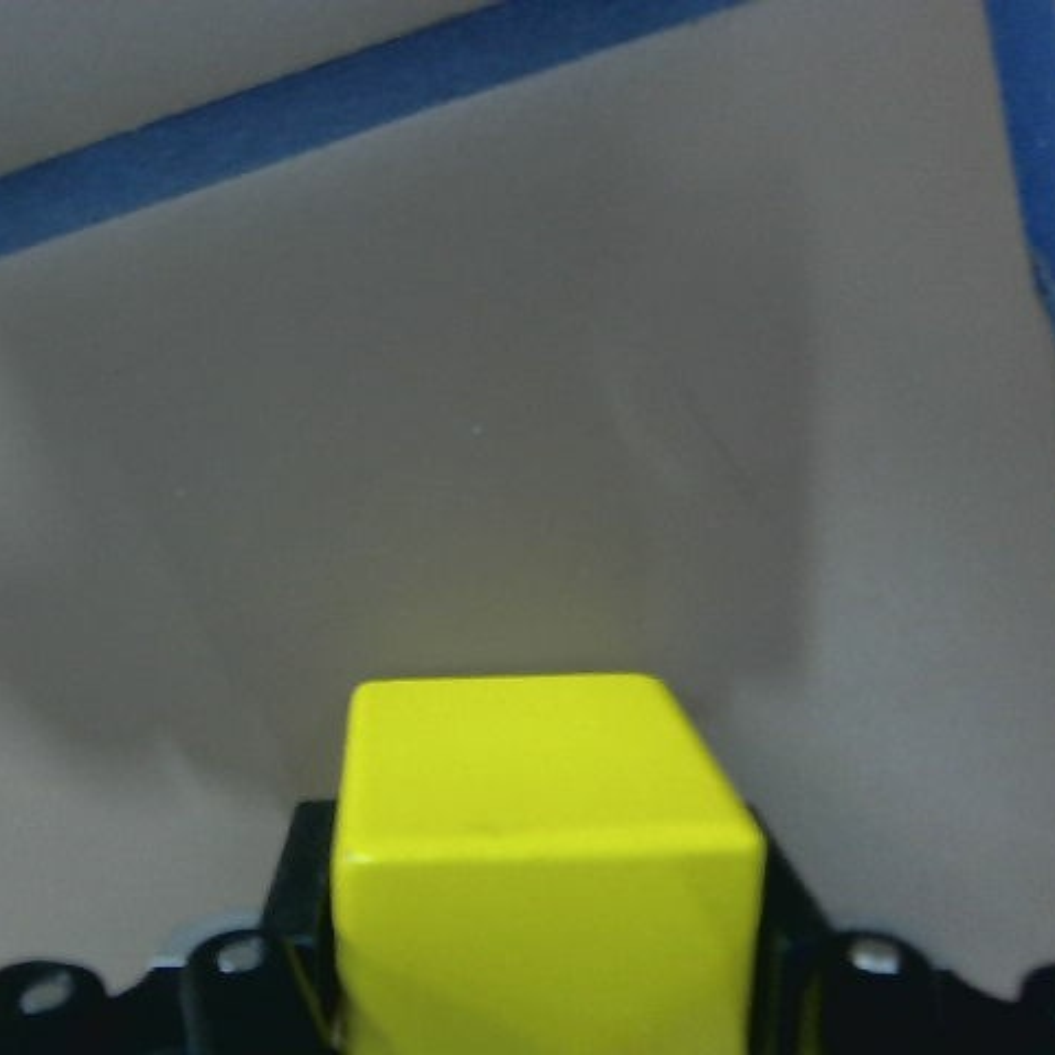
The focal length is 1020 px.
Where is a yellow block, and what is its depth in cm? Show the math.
Location: (537, 847)
Opposite edges: (330, 863), (768, 863)
Size in pixels = 768 - 330 = 438 px
Real size ~ 5.0 cm
Depth = focal length * real size / size in pixels = 1020 * 5.0 / 438 = 11.6 cm
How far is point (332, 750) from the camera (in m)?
0.164
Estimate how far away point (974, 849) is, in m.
0.172
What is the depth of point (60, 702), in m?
0.160
